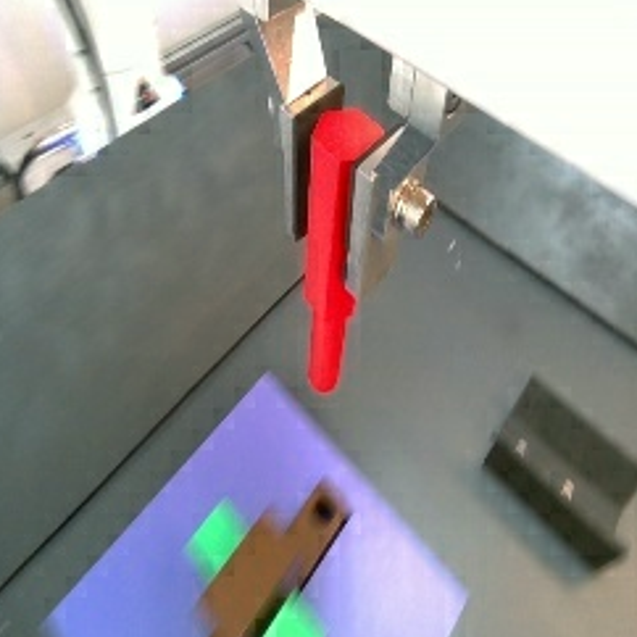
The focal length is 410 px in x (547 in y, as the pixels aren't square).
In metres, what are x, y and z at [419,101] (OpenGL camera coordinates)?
(0.023, 0.038, -0.096)

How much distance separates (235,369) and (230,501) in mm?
149

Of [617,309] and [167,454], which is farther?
[617,309]

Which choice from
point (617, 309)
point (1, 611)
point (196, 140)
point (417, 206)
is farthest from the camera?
point (617, 309)

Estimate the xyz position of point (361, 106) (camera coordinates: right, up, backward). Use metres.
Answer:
(0.062, 0.229, -0.597)

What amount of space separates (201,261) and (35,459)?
8.54 inches

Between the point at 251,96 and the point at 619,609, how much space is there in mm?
547

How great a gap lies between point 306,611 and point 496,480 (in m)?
0.226

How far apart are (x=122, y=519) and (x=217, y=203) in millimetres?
270

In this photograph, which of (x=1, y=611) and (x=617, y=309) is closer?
(x=1, y=611)

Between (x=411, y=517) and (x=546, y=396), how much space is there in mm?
173

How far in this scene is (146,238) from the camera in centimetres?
43.1

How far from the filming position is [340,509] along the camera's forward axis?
343mm

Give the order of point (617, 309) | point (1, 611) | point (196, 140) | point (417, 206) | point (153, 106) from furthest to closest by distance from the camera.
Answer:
point (153, 106) > point (617, 309) > point (196, 140) > point (1, 611) > point (417, 206)

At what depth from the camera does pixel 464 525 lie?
401 mm

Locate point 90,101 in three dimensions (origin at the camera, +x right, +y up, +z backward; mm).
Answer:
(-298, 213, -532)

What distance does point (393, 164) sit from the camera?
10.6 cm

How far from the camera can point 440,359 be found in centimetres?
49.4

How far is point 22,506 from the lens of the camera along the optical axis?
369mm

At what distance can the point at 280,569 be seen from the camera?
0.829ft

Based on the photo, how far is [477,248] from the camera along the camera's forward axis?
0.584 meters

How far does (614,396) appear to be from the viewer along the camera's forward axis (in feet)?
1.557

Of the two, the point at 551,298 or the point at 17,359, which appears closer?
the point at 17,359
